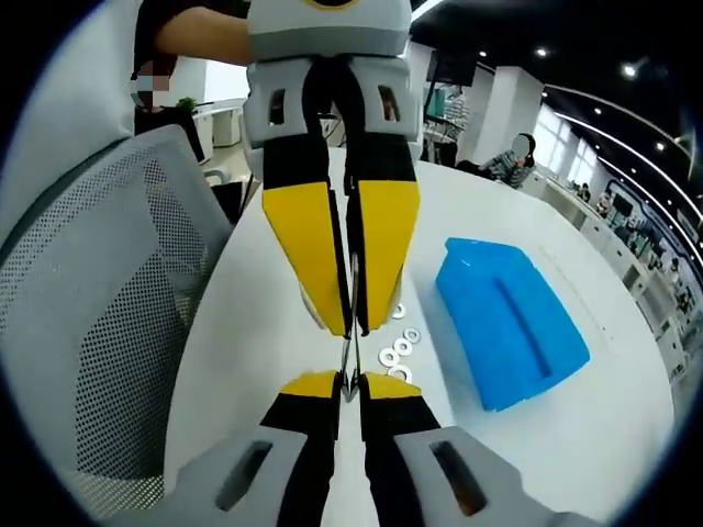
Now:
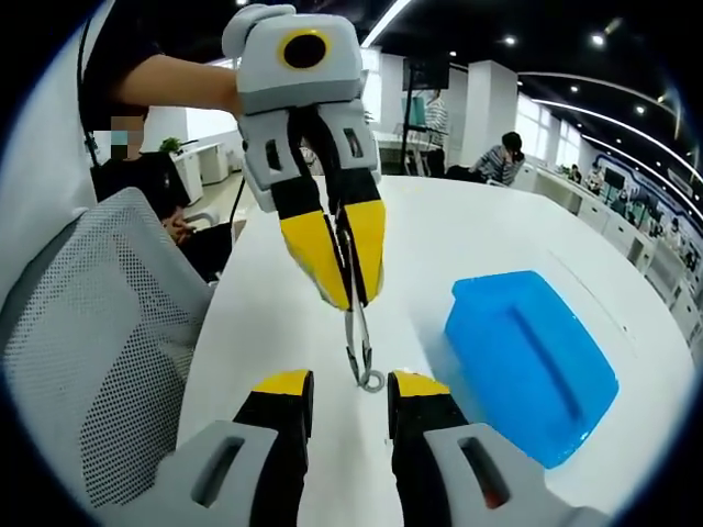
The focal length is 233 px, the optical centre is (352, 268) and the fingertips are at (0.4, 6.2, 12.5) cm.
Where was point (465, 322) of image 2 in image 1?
[454, 279]
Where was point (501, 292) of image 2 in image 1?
[488, 260]
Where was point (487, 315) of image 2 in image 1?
[474, 279]
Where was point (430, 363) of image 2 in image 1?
[422, 307]
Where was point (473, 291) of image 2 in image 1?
[464, 251]
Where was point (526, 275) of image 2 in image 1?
[512, 249]
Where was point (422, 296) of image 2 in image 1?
[419, 254]
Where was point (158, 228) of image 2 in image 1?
[193, 166]
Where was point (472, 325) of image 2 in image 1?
[461, 284]
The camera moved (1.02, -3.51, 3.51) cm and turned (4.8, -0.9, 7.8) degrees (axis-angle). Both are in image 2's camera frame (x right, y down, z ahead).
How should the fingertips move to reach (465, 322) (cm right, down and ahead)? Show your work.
In image 1: (454, 279)
Lens distortion: too large to triangulate
Depth by eye ≈ 16.6 cm
Right of the camera ≈ 8.9 cm
Down from the camera ≈ 4.3 cm
Offset = (right, down, depth) − fingertips = (8.9, 4.3, 16.6) − (0.4, 6.2, 12.5) = (8.5, -1.9, 4.1) cm
Between the fingers? no
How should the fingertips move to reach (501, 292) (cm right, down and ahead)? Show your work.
In image 1: (488, 260)
Lens distortion: too large to triangulate
Depth by eye ≈ 19.6 cm
Right of the camera ≈ 14.7 cm
Down from the camera ≈ 2.4 cm
Offset = (right, down, depth) − fingertips = (14.7, 2.4, 19.6) − (0.4, 6.2, 12.5) = (14.3, -3.8, 7.1) cm
Between the fingers? no
